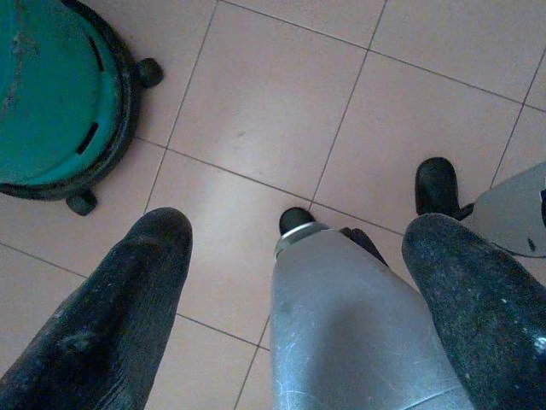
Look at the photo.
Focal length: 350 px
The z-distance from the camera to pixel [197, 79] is 62.5 cm.
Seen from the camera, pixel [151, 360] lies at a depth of 7.1 cm.
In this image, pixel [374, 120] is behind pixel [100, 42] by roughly 8.4 cm.
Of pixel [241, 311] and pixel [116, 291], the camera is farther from pixel [241, 311].
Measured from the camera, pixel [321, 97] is 61.9 cm away.
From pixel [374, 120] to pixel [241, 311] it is 43.4 cm.
